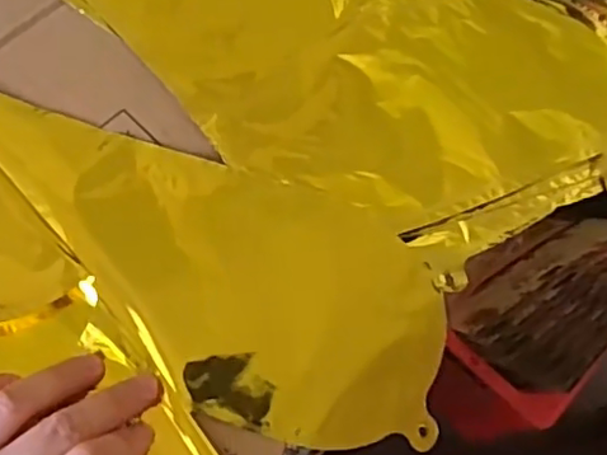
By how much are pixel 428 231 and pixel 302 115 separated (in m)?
0.083

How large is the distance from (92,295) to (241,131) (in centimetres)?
10.8

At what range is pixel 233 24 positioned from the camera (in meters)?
0.376

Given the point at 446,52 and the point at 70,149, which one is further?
the point at 446,52

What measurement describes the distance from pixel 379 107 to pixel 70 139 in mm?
157

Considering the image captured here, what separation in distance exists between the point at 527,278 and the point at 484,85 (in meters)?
0.292

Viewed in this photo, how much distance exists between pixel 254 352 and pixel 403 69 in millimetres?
169

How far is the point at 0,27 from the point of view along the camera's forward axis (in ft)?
1.166

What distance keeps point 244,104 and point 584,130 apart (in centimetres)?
17.3

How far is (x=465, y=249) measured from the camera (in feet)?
1.160

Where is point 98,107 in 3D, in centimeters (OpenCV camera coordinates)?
(-10.5, -6.1, 34.8)

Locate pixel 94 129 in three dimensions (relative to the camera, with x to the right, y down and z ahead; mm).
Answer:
(-105, -49, 342)

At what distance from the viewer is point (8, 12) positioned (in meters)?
0.360

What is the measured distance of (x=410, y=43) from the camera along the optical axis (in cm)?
38.9

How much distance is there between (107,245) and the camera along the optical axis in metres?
0.324

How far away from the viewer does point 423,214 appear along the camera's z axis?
352 millimetres

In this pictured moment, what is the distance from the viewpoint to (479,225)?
359 mm

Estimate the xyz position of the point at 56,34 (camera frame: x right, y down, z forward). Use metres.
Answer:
(-0.133, -0.104, 0.360)

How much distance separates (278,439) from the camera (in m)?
0.312

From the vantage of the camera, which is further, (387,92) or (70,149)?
(387,92)
